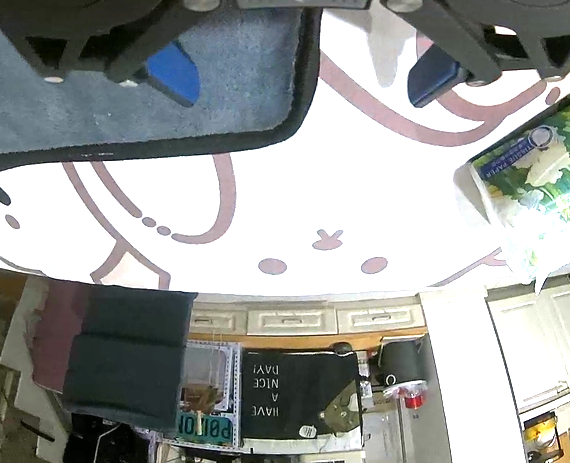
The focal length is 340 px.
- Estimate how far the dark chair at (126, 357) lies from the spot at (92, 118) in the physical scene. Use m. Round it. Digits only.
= 0.88
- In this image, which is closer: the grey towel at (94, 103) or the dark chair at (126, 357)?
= grey towel
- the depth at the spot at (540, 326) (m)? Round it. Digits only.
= 1.69
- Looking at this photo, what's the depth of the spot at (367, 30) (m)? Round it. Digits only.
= 0.14
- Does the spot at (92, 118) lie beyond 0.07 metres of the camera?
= yes
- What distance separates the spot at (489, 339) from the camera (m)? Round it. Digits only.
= 1.68
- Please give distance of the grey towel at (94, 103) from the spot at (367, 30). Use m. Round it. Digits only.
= 0.15
